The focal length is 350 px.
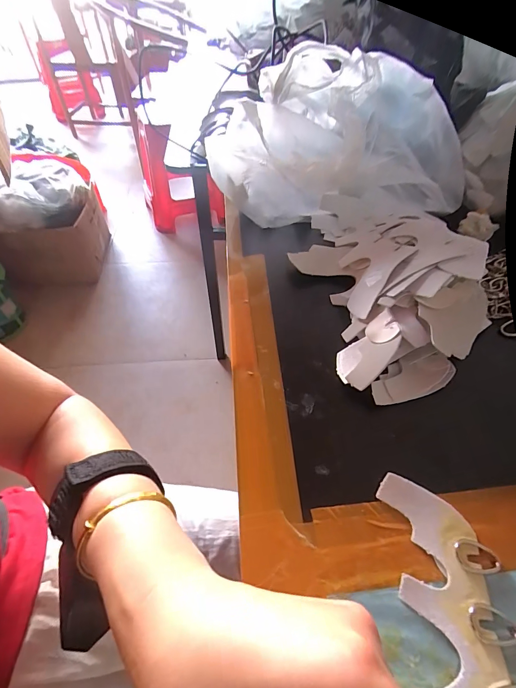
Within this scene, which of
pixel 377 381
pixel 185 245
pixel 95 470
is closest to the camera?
pixel 95 470

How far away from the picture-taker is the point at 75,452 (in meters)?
0.240

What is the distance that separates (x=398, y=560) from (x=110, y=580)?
0.587 feet

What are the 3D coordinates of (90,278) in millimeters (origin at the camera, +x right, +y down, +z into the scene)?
(-709, -278, 1481)

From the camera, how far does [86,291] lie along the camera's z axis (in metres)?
1.457

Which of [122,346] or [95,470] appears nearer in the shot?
[95,470]

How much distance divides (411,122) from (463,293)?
26.3 cm

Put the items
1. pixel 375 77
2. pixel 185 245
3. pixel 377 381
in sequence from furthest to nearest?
1. pixel 185 245
2. pixel 375 77
3. pixel 377 381

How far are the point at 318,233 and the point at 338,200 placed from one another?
47mm

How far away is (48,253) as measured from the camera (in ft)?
4.521

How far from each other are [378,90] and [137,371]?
1.063 m

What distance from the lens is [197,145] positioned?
26.10 inches

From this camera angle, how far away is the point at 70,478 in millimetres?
206

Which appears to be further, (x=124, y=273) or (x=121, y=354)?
(x=124, y=273)

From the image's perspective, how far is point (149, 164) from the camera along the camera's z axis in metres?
1.692

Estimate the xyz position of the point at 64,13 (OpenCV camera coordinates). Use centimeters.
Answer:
(-99.3, -169.6, 179.9)

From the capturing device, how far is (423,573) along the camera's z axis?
22.5 cm

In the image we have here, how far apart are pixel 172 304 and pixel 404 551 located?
1337 mm

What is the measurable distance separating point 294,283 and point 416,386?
7.20 inches

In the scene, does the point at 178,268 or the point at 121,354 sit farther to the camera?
the point at 178,268

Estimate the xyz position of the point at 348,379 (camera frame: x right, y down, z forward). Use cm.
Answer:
(8.1, 3.1, 31.2)

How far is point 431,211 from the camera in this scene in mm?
446

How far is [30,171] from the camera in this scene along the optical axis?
4.138ft
